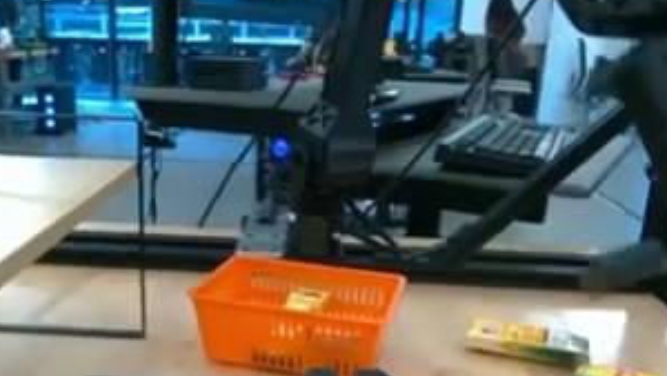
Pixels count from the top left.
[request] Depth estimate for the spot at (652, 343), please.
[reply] about 65.1 cm
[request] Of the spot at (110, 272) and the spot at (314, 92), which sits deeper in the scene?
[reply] the spot at (314, 92)
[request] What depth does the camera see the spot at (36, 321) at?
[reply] about 61.4 cm
